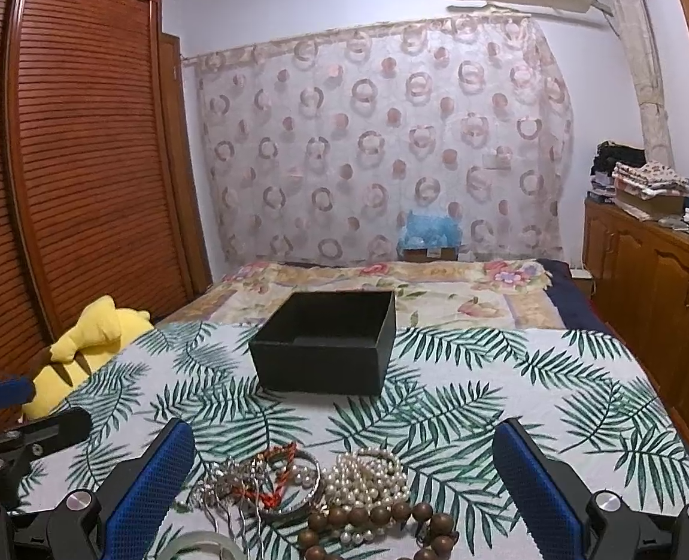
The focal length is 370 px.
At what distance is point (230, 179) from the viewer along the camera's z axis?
2316 mm

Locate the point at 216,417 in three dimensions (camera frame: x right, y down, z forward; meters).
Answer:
(-0.126, 0.132, 0.328)

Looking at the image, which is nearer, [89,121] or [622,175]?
[89,121]

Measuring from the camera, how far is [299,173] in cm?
221.6

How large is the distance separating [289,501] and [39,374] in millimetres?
681

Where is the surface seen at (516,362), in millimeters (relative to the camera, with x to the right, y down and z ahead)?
(183, 83, 354)

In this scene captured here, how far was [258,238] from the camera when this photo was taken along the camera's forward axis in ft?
7.921

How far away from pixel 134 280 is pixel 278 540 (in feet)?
4.009

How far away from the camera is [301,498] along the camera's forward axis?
23.1 centimetres

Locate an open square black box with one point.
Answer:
(325, 339)

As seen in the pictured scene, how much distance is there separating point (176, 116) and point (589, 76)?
2566 millimetres

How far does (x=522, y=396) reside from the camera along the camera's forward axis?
302 mm

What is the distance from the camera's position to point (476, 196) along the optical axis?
2043mm

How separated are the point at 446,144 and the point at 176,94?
5.732 feet

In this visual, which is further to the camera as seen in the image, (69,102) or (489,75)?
(489,75)

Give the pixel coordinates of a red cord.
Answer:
[272,500]

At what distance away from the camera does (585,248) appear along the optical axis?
1.936 metres

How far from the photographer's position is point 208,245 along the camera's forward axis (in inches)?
97.95

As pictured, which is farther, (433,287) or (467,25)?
(467,25)
